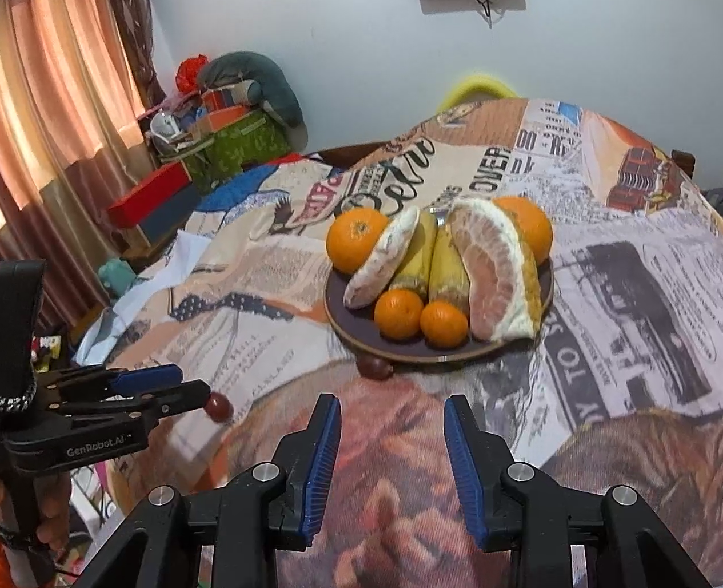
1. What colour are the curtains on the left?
The curtains are a peachy orange-brown.
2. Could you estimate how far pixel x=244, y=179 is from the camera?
about 107.7 centimetres
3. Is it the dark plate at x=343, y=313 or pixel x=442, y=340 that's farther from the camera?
the dark plate at x=343, y=313
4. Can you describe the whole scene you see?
A plate of fruit, including oranges, bananas and peeled pomelo pieces, sits on a printed fabric cover, with small dark red round items lying nearby. Black gripper jaws reach in from the bottom, and another gripper is at the left. Behind are a pale wall, curtains and a pile of boxes and other belongings.
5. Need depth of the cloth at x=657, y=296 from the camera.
about 21.9 centimetres
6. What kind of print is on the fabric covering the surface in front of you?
Newspaper-style lettering and pictures
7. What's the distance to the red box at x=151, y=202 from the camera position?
about 96.6 centimetres
